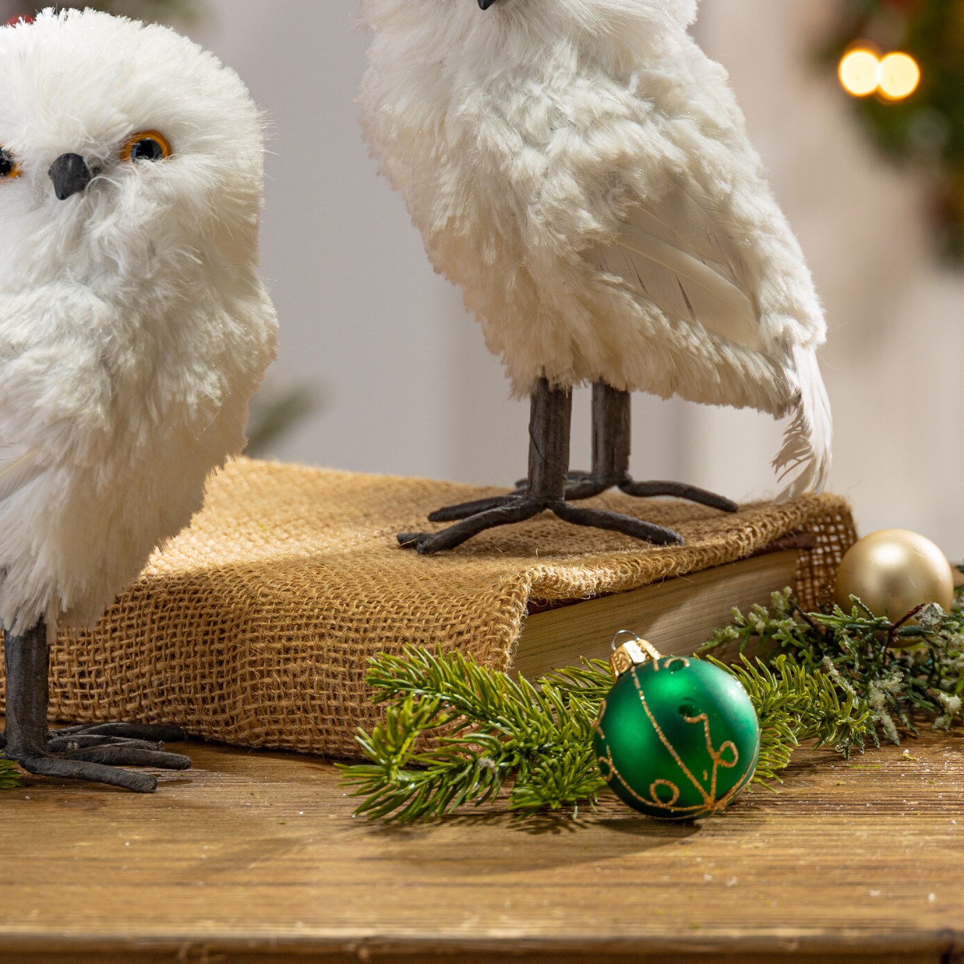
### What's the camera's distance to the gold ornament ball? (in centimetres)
89

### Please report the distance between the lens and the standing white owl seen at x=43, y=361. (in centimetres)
77

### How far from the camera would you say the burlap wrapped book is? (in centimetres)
85

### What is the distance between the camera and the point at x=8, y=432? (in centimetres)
78

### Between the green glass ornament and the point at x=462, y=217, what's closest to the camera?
green glass ornament

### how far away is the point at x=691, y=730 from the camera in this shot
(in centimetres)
74

